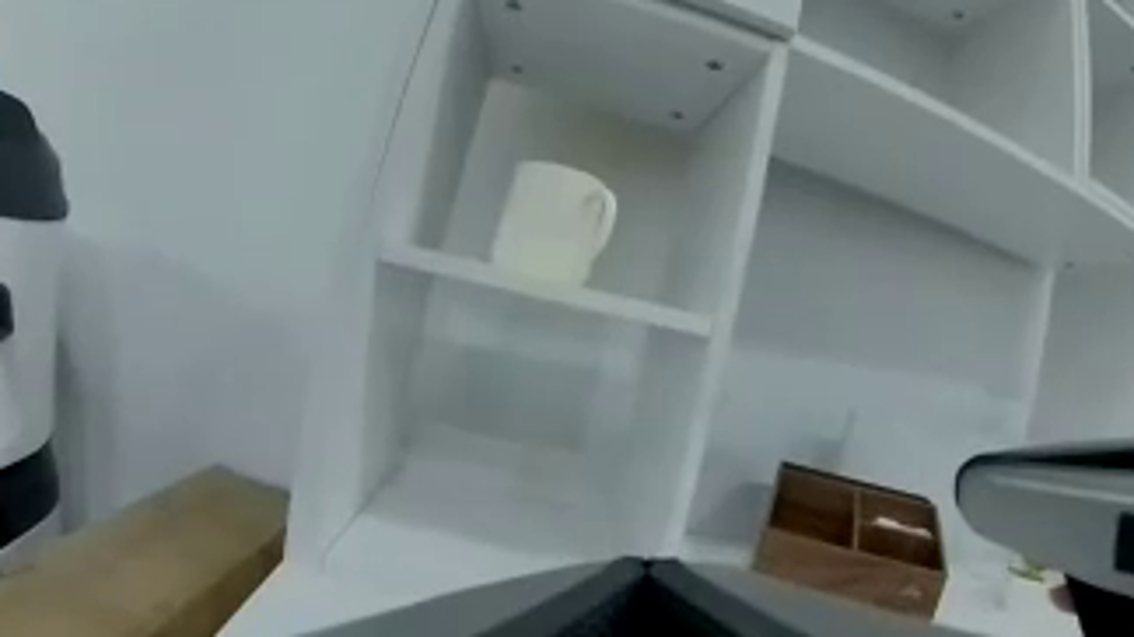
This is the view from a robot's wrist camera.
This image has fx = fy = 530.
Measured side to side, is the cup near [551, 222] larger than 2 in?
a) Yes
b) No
a)
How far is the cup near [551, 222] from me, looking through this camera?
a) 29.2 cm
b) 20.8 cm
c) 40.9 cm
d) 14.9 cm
c)
